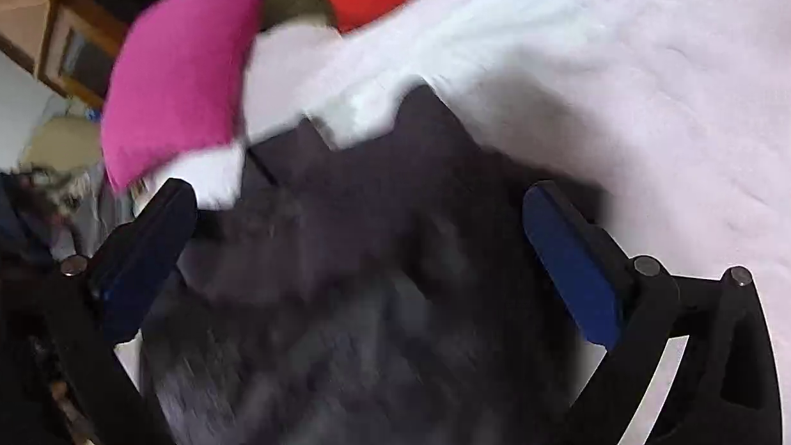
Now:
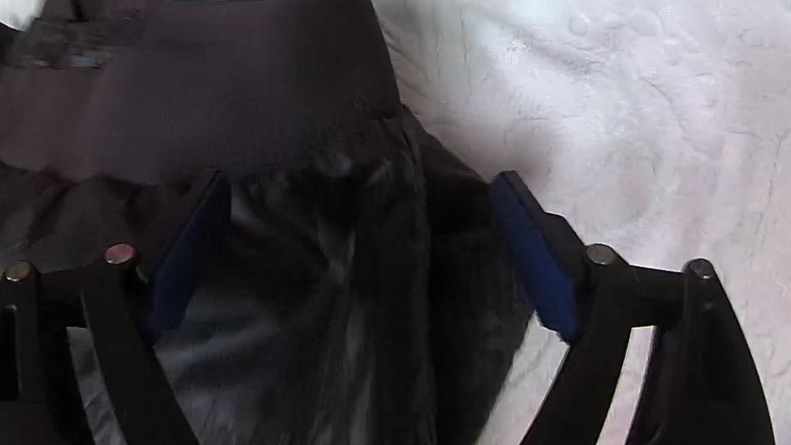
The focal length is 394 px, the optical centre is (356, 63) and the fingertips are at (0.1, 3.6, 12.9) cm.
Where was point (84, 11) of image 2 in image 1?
[277, 180]
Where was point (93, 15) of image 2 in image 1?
[284, 180]
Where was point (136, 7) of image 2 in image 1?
[315, 163]
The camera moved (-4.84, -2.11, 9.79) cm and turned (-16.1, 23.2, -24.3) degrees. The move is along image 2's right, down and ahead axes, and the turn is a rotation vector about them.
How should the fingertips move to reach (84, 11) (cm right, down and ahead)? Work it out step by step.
In image 1: (277, 180)
Lens distortion: too large to triangulate
Depth by eye ~ 24.6 cm
Right of the camera ~ -20.7 cm
Down from the camera ~ -3.9 cm
Offset = (right, down, depth) - fingertips = (-20.7, -3.9, 24.6) - (0.1, 3.6, 12.9) = (-20.8, -7.5, 11.7) cm
Between the fingers? no
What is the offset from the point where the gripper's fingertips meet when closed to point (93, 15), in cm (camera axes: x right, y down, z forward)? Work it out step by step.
In image 1: (284, 180)
Lens distortion: too large to triangulate
Depth by eye ~ 24.3 cm
Right of the camera ~ -19.5 cm
Down from the camera ~ -3.6 cm
Offset = (right, down, depth) - fingertips = (-19.5, -3.6, 24.3) - (0.1, 3.6, 12.9) = (-19.6, -7.2, 11.4) cm
Between the fingers? no
